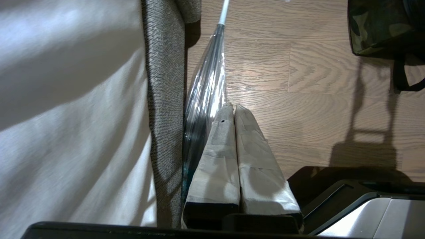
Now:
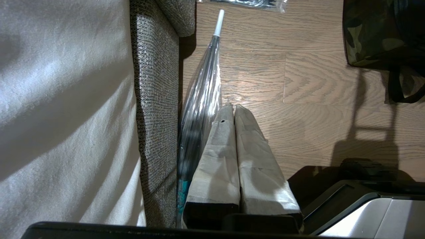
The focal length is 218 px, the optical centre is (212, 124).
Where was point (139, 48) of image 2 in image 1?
[150, 24]
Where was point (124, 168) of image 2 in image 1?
[137, 139]
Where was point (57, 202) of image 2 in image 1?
[77, 155]
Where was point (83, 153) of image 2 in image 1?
[100, 112]
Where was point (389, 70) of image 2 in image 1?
[394, 59]
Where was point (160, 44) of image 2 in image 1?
[169, 23]
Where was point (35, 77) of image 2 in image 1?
[57, 20]
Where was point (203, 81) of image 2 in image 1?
[207, 70]
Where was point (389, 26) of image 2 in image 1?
[396, 11]
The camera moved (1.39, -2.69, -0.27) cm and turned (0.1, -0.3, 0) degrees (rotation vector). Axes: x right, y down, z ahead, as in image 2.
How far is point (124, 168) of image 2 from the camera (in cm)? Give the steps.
In image 1: (137, 139)
Lens distortion: small
With the camera's turn undone = (137, 139) rotated by (-0.1, 0.3, 0) degrees = (138, 139)
Disparity in y = 139 - 168 = -29 px
Pixels from centre = 139 - 124 = 15 px
Depth = (focal length * move down - pixels from centre * move ahead) / disparity = (218 * (-2.69) - 15 * (-0.27)) / (-29) = (-586.42 - (-4.05)) / (-29) = -582.37 / (-29) = 20.1 cm
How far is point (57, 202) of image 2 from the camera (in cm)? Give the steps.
In image 1: (77, 155)
Lens distortion: small
With the camera's turn undone = (77, 155) rotated by (-0.1, 0.3, 0) degrees = (79, 155)
Disparity in y = 155 - 202 = -47 px
Pixels from centre = 155 - 124 = 31 px
Depth = (focal length * move down - pixels from centre * move ahead) / disparity = (218 * (-2.69) - 31 * (-0.27)) / (-47) = (-586.42 - (-8.37)) / (-47) = -578.05 / (-47) = 12.3 cm
